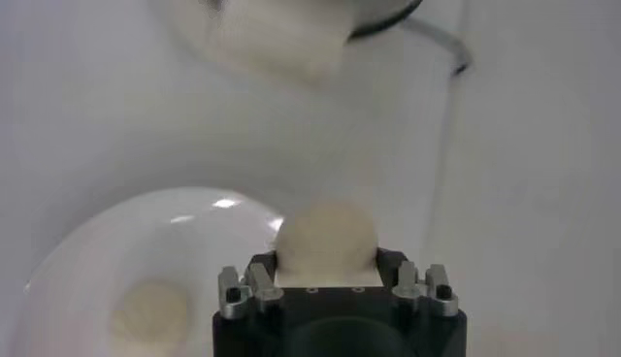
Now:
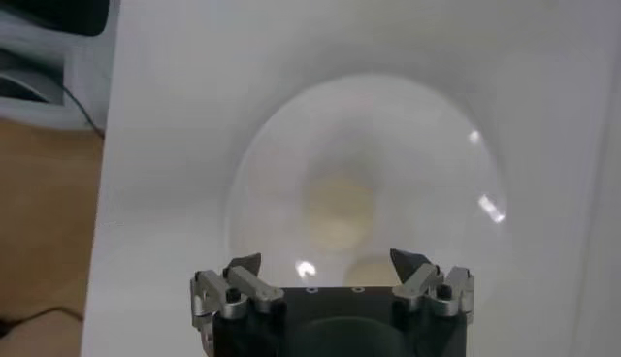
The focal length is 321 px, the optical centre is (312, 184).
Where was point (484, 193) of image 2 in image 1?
hidden
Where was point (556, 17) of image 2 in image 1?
[410, 108]
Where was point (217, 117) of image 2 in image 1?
[26, 213]
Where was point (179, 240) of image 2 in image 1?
out of view
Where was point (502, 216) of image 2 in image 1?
hidden
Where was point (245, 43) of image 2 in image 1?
[65, 131]
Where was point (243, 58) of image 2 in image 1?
[61, 148]
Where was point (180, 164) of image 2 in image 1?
out of view
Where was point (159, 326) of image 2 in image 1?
out of view
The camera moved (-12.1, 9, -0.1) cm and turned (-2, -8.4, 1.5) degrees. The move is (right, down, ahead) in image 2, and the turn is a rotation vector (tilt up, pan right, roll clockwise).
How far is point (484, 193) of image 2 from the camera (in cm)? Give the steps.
In image 1: hidden, so can't triangulate
Depth ~ 38.6 cm
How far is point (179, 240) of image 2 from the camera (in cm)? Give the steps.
In image 1: out of view, so can't triangulate
Depth ~ 32.6 cm
